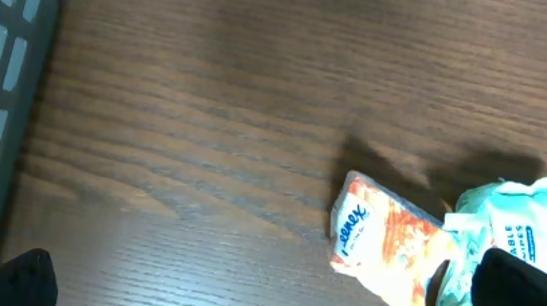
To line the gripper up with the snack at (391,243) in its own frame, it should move 6.4cm right and 7.8cm down.
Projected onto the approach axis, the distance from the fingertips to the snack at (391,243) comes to 9.6cm.
